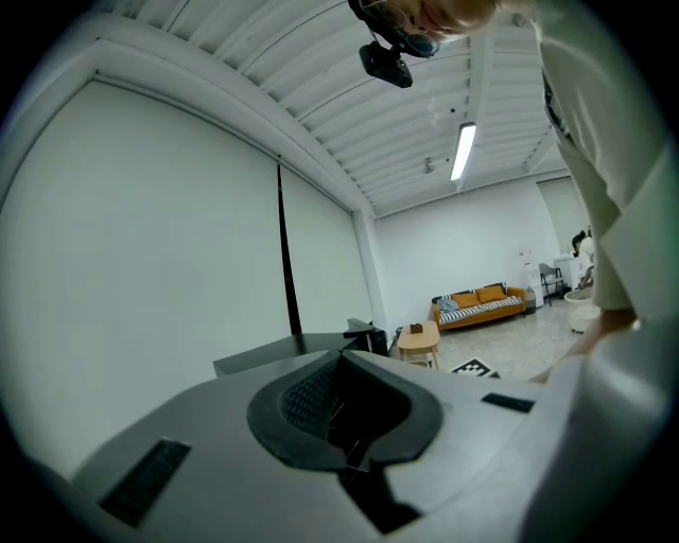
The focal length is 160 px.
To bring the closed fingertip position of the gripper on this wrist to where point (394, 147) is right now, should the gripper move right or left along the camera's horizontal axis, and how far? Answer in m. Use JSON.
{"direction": "right", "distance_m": 0.777}

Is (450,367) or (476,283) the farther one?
(476,283)

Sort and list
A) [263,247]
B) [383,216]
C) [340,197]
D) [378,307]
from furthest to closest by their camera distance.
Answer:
[383,216] > [378,307] > [340,197] > [263,247]

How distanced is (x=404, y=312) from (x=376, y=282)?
1.40m

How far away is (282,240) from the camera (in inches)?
50.74

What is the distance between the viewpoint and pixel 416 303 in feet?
11.46

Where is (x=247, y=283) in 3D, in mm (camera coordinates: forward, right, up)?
(940, -586, -79)

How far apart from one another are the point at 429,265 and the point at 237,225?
12.084ft

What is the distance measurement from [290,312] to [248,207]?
2.851ft

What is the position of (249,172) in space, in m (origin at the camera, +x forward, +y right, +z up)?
(1.093, -0.737, 0.815)

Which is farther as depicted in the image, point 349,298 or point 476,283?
point 476,283

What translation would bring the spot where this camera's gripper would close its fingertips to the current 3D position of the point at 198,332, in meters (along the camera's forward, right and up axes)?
(0.501, -0.701, -0.249)

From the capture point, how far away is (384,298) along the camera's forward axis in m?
2.97

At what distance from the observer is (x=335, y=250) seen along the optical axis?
211.3cm

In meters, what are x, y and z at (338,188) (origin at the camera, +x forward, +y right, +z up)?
(2.234, -0.011, 1.243)

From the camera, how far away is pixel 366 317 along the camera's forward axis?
8.294 ft

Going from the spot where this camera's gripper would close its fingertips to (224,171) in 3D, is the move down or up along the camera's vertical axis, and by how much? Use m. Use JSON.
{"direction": "up", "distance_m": 0.767}

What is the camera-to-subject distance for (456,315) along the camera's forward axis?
8.447 feet

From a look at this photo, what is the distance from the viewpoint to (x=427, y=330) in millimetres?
2053

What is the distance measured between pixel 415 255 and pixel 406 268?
0.38 m

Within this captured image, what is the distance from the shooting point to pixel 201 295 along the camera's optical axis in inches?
26.26

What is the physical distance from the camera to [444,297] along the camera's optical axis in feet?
10.19

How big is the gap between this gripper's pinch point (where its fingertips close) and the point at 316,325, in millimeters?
1393

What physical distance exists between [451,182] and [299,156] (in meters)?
3.38

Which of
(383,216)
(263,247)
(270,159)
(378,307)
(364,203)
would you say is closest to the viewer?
(263,247)

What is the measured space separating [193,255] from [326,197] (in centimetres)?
195.9

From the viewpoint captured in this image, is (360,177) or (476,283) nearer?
(360,177)
